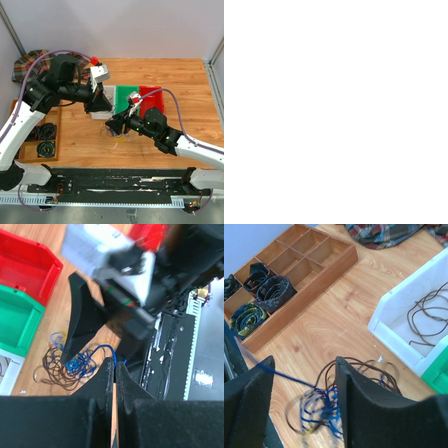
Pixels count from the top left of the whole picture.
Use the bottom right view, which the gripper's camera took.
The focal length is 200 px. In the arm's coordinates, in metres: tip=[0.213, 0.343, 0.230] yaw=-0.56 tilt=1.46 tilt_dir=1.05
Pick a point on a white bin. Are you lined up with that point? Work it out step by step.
White bin: at (393, 303)
Spot straight below the gripper: (356, 419)
Error right in the picture ≈ 0.093 m
Error up in the picture ≈ 0.164 m
Picture right, in the arm's axes = (cos(yaw), sin(yaw)) = (cos(-0.56), sin(-0.56)) = (0.847, -0.531)
Picture up, in the arm's axes = (-sin(yaw), cos(yaw)) = (0.531, 0.847)
Move = error right × picture right + error up × picture up = 0.093 × (0.847, -0.531) + 0.164 × (0.531, 0.847) = (0.166, 0.090) m
Target = tip + move = (0.213, 0.343) + (0.166, 0.090) = (0.379, 0.433) m
Length of the move = √(0.166² + 0.090²) = 0.189 m
Lined up (within 0.02 m)? 0.189 ≥ 0.02, so no
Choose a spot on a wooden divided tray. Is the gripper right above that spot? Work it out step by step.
Wooden divided tray: at (305, 265)
Spot straight below the gripper: (356, 419)
Error right in the picture ≈ -0.082 m
Error up in the picture ≈ 0.370 m
Picture right, in the arm's axes = (cos(yaw), sin(yaw)) = (cos(-0.56), sin(-0.56)) = (0.847, -0.531)
Picture up, in the arm's axes = (-sin(yaw), cos(yaw)) = (0.531, 0.847)
Move = error right × picture right + error up × picture up = -0.082 × (0.847, -0.531) + 0.370 × (0.531, 0.847) = (0.127, 0.357) m
Target = tip + move = (0.213, 0.343) + (0.127, 0.357) = (0.340, 0.700) m
Length of the move = √(0.127² + 0.357²) = 0.379 m
Lined up (within 0.02 m)? 0.379 ≥ 0.02, so no
